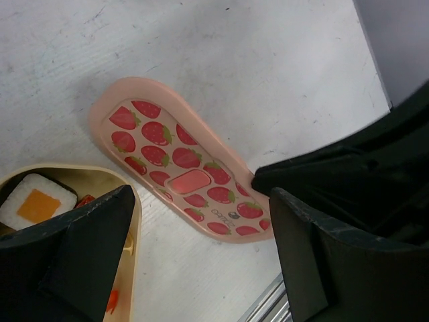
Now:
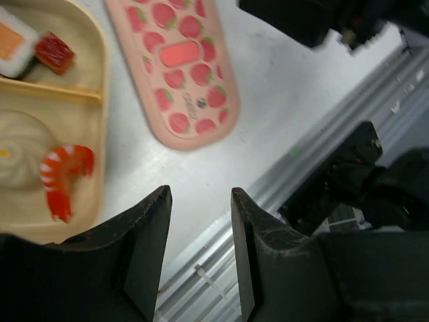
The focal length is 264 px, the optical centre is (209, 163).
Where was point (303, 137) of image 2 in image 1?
hidden
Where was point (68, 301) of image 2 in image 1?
on the gripper
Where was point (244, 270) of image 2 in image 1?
on the gripper
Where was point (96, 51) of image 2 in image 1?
hidden
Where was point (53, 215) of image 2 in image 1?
out of view
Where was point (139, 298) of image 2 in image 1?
on the gripper
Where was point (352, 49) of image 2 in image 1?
moved
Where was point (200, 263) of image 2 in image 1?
out of view
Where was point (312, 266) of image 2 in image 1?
on the gripper
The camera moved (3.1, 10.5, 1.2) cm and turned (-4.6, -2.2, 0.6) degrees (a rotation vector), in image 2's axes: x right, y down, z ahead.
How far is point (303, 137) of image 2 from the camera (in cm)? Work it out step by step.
Same point in image 1: hidden, so can't triangulate
Depth ≈ 35.0 cm
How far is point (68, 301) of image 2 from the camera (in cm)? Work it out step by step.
Same point in image 1: it moves with the camera, so can't triangulate
Depth ≈ 5.1 cm
